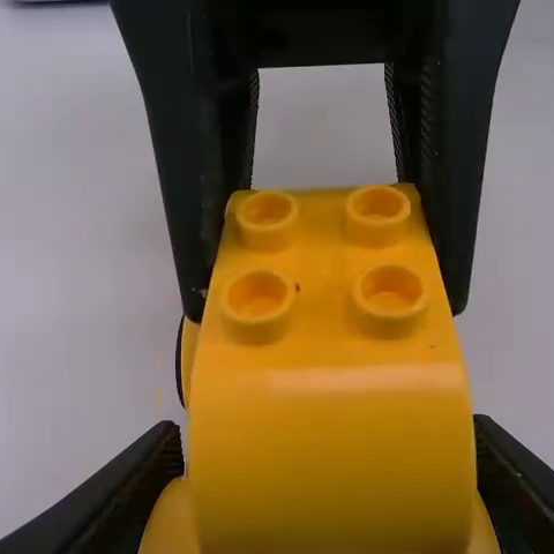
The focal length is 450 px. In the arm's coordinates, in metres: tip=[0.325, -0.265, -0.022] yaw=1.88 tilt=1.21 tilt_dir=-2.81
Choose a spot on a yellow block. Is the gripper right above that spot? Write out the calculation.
Yellow block: at (331, 441)
Going straight down, the gripper lands at: (322, 444)
Error right in the picture ≈ 0.004 m
Error up in the picture ≈ -0.018 m
Picture right, in the arm's axes = (cos(yaw), sin(yaw)) = (cos(1.88), sin(1.88)) = (-0.304, 0.953)
Picture up, in the arm's axes = (-sin(yaw), cos(yaw)) = (-0.953, -0.304)
Move = error right × picture right + error up × picture up = 0.004 × (-0.304, 0.953) + (-0.018) × (-0.953, -0.304) = (0.016, 0.009) m
New position = tip + move = (0.325, -0.265) + (0.016, 0.009) = (0.341, -0.256) m
Distance to move = √(0.016² + 0.009²) = 0.018 m
Lined up (within 0.02 m)? 0.018 < 0.02, so yes
